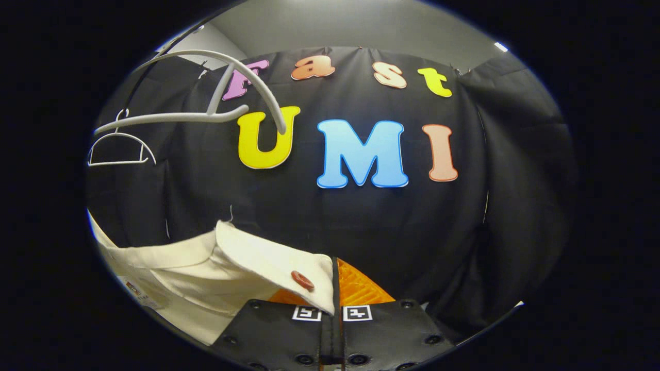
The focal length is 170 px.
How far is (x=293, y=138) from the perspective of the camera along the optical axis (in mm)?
595

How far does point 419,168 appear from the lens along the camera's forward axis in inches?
23.55

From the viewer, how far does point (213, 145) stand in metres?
0.59

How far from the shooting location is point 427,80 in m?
0.57

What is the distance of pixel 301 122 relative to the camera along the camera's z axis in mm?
600

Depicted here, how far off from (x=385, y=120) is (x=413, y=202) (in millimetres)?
392

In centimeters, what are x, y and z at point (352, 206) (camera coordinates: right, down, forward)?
(8.1, 7.0, 60.0)

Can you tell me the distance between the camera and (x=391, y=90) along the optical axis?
59.0 centimetres

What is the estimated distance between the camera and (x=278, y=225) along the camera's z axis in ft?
1.95

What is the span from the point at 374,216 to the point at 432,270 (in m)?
0.49

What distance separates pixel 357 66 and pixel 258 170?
0.72 meters

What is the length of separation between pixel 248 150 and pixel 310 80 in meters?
0.44

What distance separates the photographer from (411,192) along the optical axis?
1.989 ft

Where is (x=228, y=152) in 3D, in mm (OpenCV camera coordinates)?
(-439, -179, 596)

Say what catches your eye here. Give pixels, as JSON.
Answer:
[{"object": "buttoned collar", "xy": [273, 263]}]
